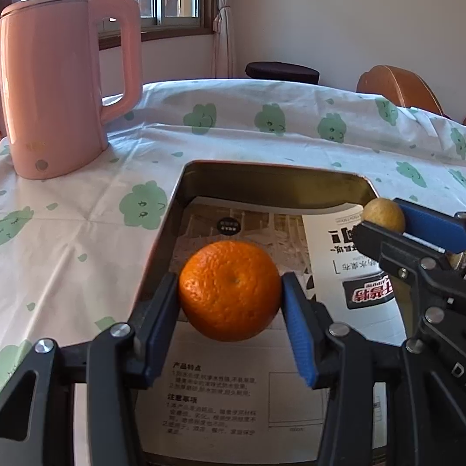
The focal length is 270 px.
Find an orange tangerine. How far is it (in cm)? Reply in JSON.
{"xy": [230, 289], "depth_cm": 10.0}
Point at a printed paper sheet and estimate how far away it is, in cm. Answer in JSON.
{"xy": [220, 393], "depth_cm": 11.3}
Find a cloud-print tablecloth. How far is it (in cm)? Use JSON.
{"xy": [43, 228], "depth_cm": 19.6}
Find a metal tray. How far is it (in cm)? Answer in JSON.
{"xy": [272, 176], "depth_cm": 20.7}
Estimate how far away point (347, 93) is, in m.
0.37
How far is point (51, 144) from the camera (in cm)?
24.4
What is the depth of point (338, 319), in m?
0.15
